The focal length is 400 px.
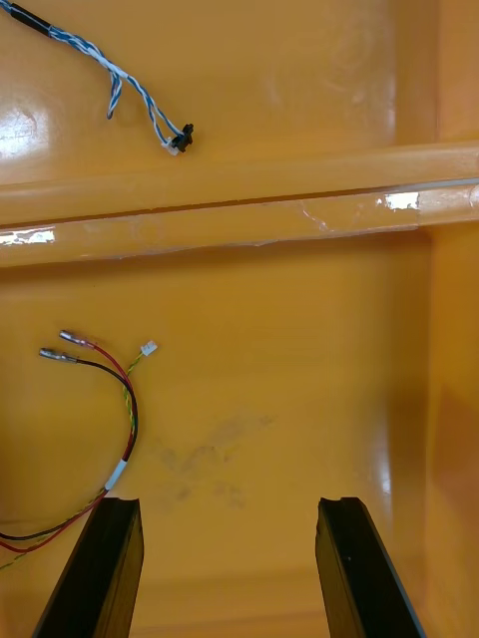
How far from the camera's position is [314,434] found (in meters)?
0.25

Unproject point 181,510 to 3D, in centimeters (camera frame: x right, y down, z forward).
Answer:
(-3.3, 12.8, 26.1)

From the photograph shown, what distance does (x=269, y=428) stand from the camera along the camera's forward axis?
9.82 inches

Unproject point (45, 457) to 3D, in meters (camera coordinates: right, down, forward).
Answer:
(-0.118, 0.088, 0.249)

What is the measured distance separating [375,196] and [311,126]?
0.08 m

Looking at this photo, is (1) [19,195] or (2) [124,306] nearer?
(1) [19,195]

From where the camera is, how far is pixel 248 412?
24.7 centimetres

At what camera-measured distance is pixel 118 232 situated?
158mm

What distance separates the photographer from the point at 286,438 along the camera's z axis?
252 mm

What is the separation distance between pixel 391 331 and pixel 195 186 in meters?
0.15

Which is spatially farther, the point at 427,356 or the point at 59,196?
the point at 427,356

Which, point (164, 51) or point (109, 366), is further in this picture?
point (109, 366)

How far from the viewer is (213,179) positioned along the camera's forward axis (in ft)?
0.51

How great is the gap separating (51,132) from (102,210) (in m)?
0.09

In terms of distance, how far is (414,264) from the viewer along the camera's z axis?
229mm

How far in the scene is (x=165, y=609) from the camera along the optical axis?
0.28 metres

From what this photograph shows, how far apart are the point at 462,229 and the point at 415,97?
0.08 m
